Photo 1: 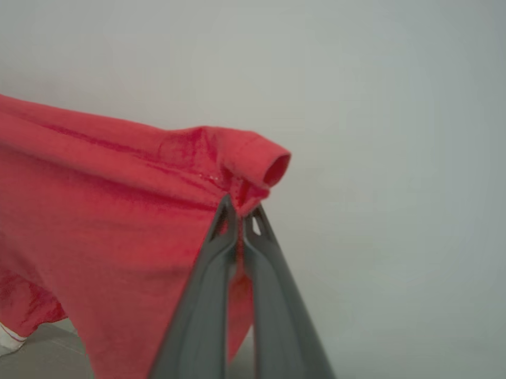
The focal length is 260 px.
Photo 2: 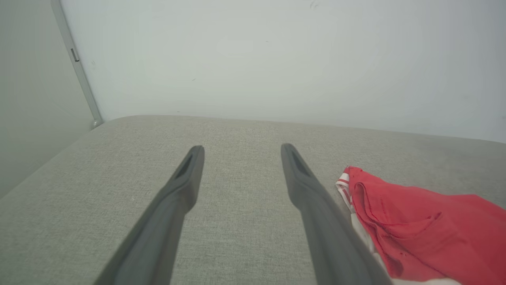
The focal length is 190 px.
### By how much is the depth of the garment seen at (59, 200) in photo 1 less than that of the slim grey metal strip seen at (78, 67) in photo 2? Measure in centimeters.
36.7

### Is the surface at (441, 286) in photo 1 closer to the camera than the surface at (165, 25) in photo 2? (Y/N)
Y

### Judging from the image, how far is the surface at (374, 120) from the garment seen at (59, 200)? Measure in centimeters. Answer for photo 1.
25.8

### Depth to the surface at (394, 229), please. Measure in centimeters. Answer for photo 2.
18.0

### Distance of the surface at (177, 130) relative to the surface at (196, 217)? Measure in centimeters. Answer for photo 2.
22.4

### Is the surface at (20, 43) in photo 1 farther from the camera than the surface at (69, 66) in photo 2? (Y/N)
N

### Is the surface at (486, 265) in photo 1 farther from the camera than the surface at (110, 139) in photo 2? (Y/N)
N

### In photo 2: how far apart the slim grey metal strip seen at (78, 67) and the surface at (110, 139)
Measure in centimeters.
37.7

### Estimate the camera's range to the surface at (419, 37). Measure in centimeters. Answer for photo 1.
23.2

